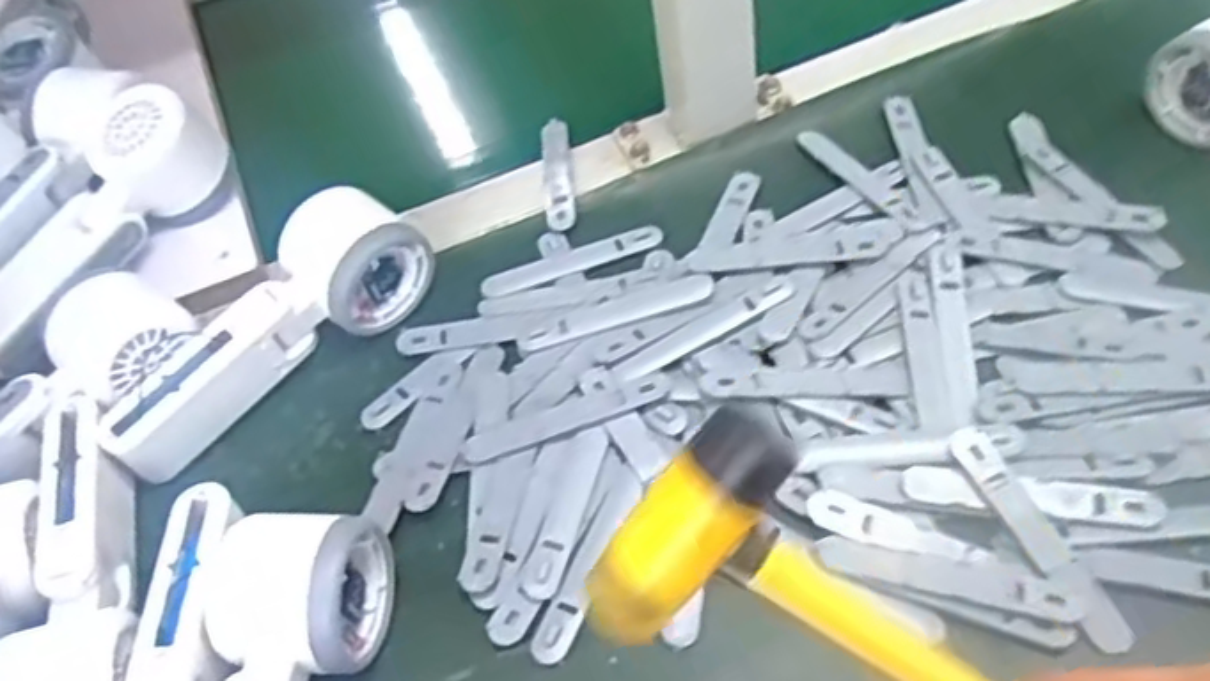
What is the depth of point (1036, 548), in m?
0.381
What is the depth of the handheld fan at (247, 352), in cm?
48.1
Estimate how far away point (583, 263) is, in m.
0.508
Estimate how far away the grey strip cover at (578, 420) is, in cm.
44.4
